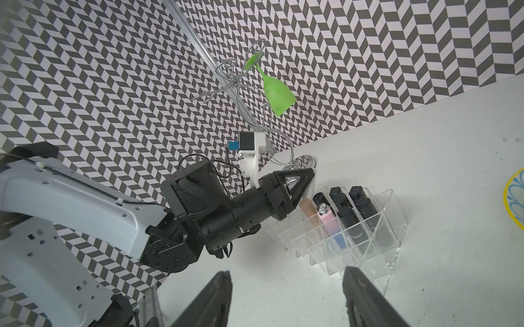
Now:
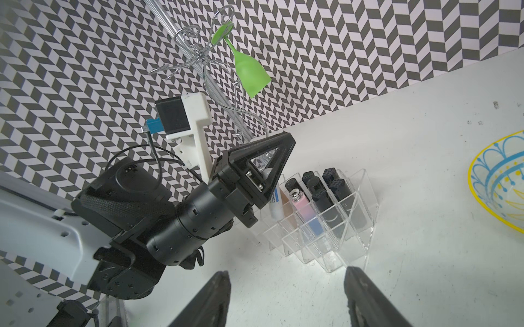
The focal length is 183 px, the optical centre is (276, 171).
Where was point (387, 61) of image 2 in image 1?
[412, 78]
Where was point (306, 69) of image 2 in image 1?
[330, 88]
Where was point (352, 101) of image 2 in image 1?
[376, 117]
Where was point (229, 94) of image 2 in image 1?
[255, 112]
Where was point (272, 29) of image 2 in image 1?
[297, 54]
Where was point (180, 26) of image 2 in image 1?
[214, 55]
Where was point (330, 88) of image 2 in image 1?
[353, 105]
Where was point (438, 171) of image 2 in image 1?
[472, 189]
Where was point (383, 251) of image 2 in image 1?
[414, 269]
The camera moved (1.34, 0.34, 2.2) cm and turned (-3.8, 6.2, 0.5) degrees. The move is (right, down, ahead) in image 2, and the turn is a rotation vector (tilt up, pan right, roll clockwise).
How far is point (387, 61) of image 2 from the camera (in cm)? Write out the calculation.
In image 1: (412, 78)
Lens distortion: small, but non-square pixels can throw off triangulation
Depth ≈ 45.1 cm
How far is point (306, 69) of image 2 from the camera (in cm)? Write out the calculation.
In image 1: (330, 88)
Lens distortion: small, but non-square pixels can throw off triangulation
Depth ≈ 57.1 cm
